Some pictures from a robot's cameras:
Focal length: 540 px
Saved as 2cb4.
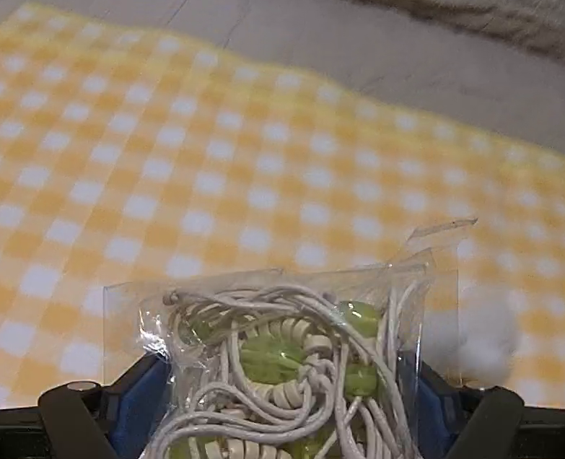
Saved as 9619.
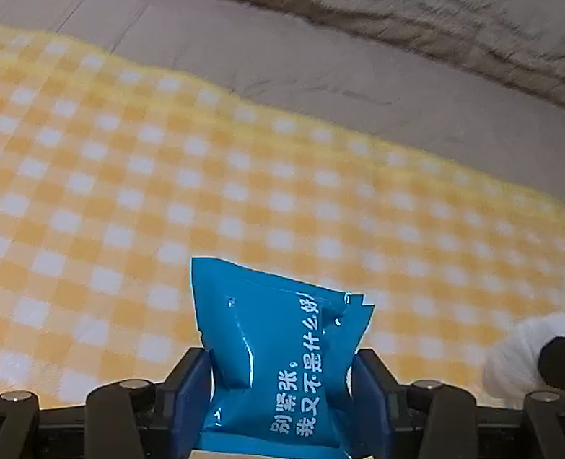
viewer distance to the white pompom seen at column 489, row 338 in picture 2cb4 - 29.2 centimetres
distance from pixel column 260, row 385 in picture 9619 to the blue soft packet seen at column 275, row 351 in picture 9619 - 1.1 centimetres
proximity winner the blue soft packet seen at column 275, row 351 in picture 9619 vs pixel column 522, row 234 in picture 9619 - the blue soft packet seen at column 275, row 351 in picture 9619
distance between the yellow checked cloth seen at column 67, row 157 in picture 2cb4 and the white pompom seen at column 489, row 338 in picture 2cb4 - 29.4 centimetres
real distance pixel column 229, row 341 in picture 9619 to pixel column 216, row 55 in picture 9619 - 47.3 centimetres
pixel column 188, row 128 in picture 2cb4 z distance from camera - 40.0 centimetres
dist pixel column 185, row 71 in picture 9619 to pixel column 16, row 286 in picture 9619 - 30.1 centimetres
